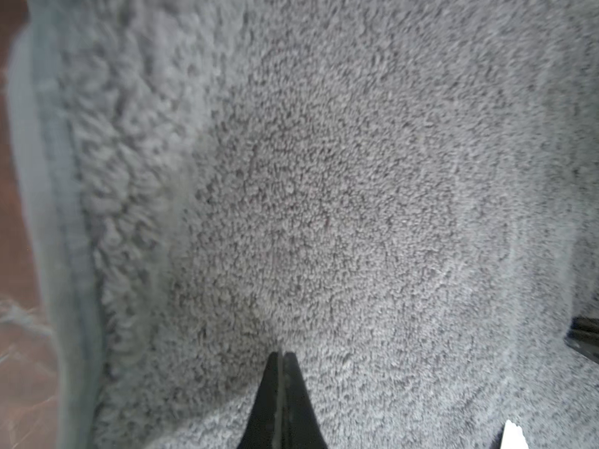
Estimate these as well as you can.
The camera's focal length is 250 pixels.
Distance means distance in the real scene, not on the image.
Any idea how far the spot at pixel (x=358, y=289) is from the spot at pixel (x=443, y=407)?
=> 0.089 m
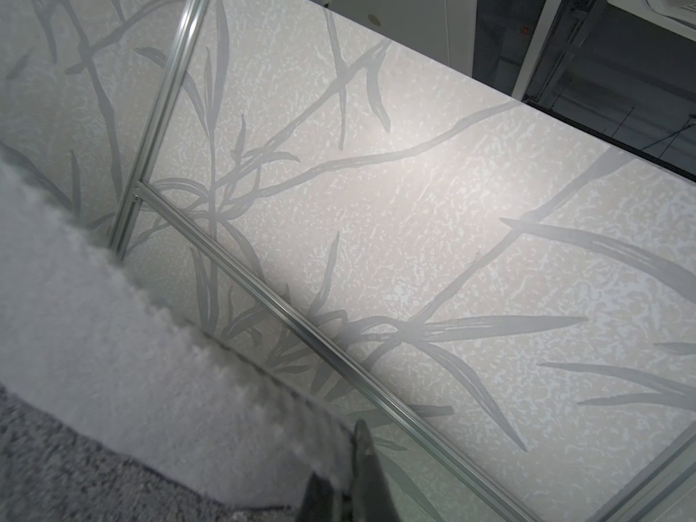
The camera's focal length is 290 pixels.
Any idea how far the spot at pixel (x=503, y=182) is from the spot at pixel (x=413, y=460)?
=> 0.544 m
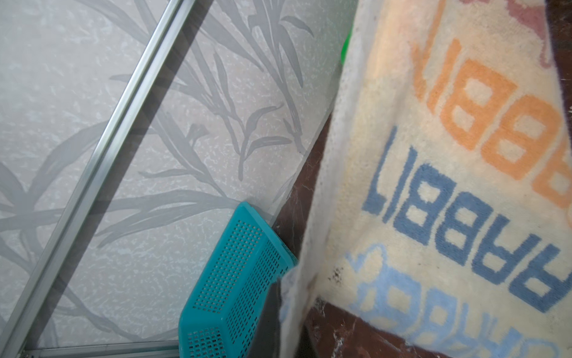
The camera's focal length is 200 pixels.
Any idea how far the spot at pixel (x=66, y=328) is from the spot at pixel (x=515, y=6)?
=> 0.747 m
